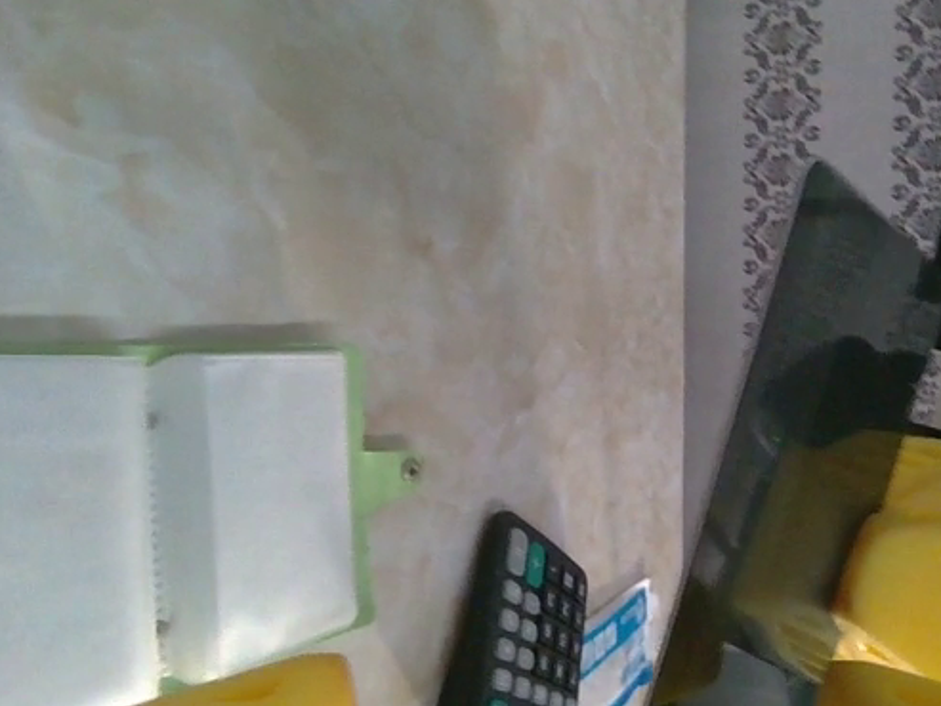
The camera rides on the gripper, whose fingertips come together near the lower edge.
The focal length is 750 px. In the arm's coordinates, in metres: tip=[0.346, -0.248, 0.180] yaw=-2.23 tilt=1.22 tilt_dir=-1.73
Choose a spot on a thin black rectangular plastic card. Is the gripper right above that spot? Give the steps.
Thin black rectangular plastic card: pixel (793, 512)
Where the gripper would land: (585, 696)
Offset right in the image ≈ 0.009 m
Offset up in the image ≈ 0.023 m
Image right, in the arm's axes = (cos(yaw), sin(yaw)) = (cos(-2.23), sin(-2.23)) = (-0.612, -0.790)
Image up, in the arm's axes = (-sin(yaw), cos(yaw)) = (0.790, -0.612)
Move = offset right · image right + offset up · image up = 0.009 · (-0.612, -0.790) + 0.023 · (0.790, -0.612) = (0.013, -0.021) m
New position = tip + move = (0.346, -0.248) + (0.013, -0.021) = (0.359, -0.269) m
Length of the move = √(0.013² + (-0.021)²) = 0.025 m
Lined up (within 0.02 m)? 0.025 ≥ 0.02, so no
